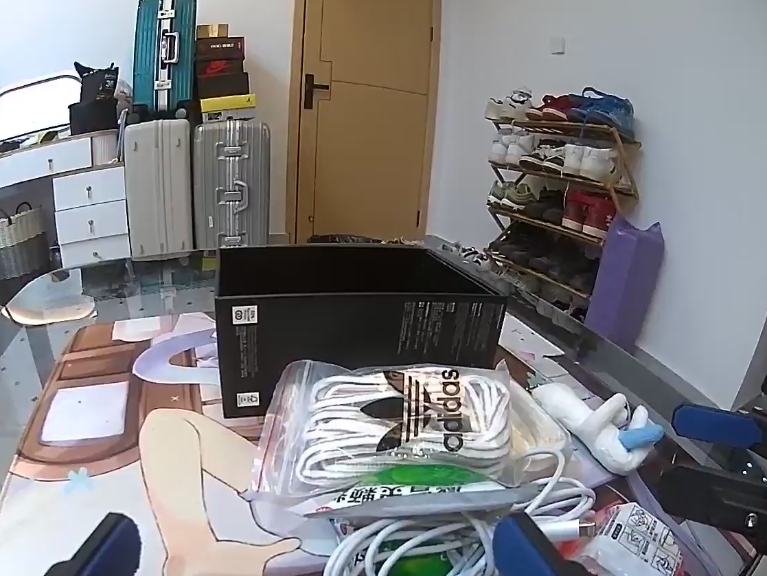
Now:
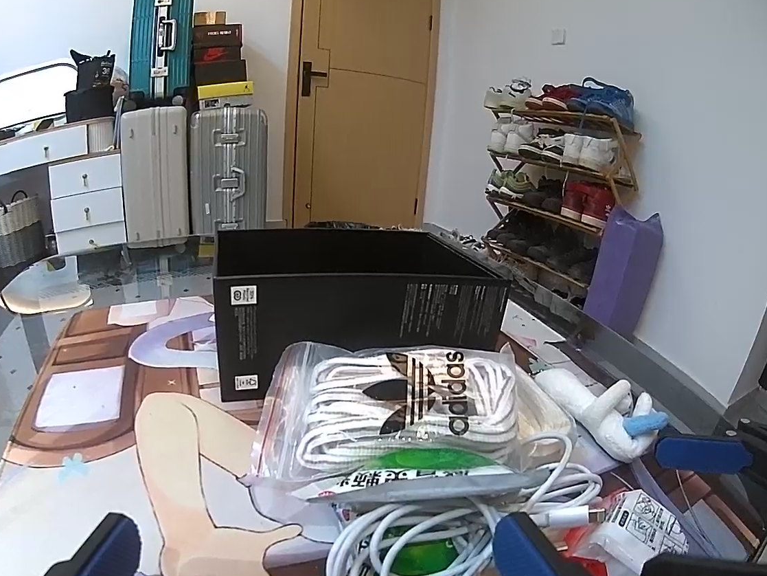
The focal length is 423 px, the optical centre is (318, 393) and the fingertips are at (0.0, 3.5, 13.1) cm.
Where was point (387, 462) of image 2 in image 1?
[383, 478]
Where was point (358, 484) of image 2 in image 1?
[354, 500]
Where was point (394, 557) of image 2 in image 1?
[389, 569]
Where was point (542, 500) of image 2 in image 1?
[535, 513]
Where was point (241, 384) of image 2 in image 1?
[242, 401]
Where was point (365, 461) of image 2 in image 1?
[362, 477]
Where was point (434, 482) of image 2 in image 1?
[427, 498]
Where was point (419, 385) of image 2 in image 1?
[415, 402]
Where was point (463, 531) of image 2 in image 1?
[457, 545]
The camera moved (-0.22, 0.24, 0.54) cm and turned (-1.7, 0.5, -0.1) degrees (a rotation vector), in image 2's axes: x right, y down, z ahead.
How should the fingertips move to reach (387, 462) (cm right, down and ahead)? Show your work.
Match in image 1: (383, 478)
Lens distortion: small
Corrected for the turn = (383, 478) rotated by (1.7, -0.5, 0.1) degrees = (379, 465)
Disparity in x = 379 - 387 = -8 px, too small to triangulate
Depth by eye: about 16.0 cm
Right of the camera = (x - centre x) * depth / focal length = (387 - 318) * 16.0 / 423 = 2.6 cm
Down from the camera = (y - centre y) * depth / focal length = (462 - 393) * 16.0 / 423 = 2.6 cm
From the fingertips = (right, down, depth) - fingertips = (2.6, 2.6, 16.0) - (0.0, 3.5, 13.1) = (2.6, -0.9, 2.9) cm
If I closed now, would that point be between the fingertips? no
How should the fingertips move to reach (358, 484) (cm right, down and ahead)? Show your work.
Match in image 1: (354, 500)
Lens distortion: small
Corrected for the turn = (354, 500) rotated by (1.7, -0.5, 0.1) degrees = (350, 487)
Disparity in x = 350 - 358 = -8 px, too small to triangulate
Depth by eye: about 13.9 cm
Right of the camera = (x - centre x) * depth / focal length = (358 - 318) * 13.9 / 423 = 1.3 cm
Down from the camera = (y - centre y) * depth / focal length = (484 - 393) * 13.9 / 423 = 3.0 cm
From the fingertips = (right, down, depth) - fingertips = (1.3, 3.0, 13.9) - (0.0, 3.5, 13.1) = (1.3, -0.5, 0.8) cm
If I closed now, would that point be between the fingertips? maybe
